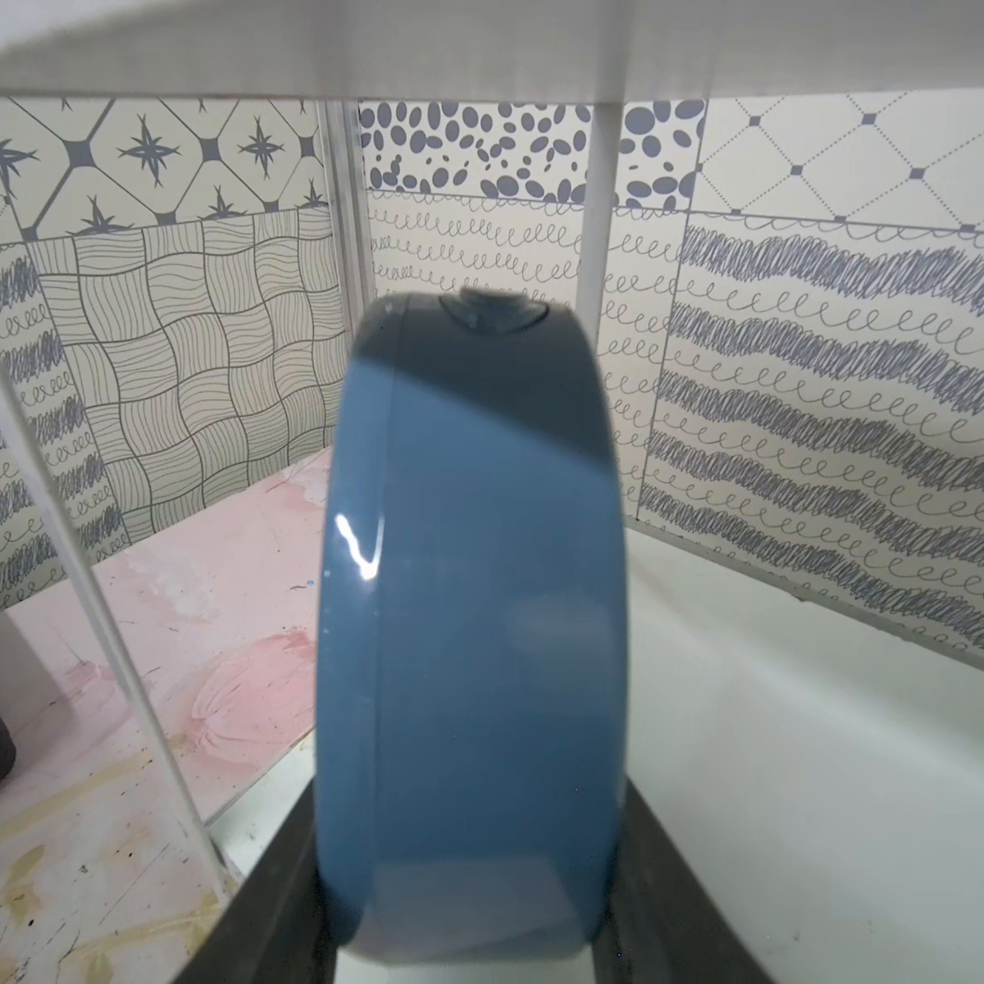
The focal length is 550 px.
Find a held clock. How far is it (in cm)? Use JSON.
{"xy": [480, 597], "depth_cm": 6.6}
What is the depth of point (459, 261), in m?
0.595
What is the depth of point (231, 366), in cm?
61.1
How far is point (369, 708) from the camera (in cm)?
6.4
